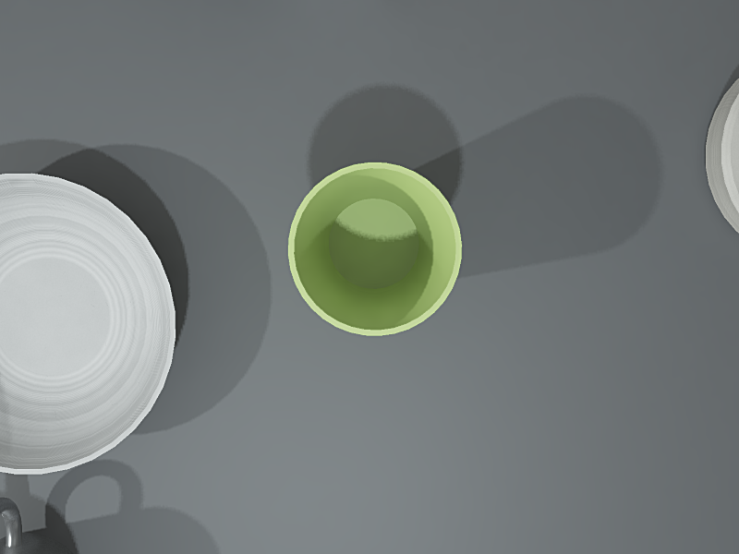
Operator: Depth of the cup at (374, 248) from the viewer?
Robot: Approx. 59.7 centimetres.
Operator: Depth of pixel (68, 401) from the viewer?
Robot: Approx. 59.7 centimetres.
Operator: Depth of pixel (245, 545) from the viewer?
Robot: Approx. 61.3 centimetres.
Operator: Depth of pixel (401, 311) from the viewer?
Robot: Approx. 52.2 centimetres.
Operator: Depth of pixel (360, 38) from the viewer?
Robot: Approx. 59.2 centimetres.
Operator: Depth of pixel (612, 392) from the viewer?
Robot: Approx. 60.7 centimetres.
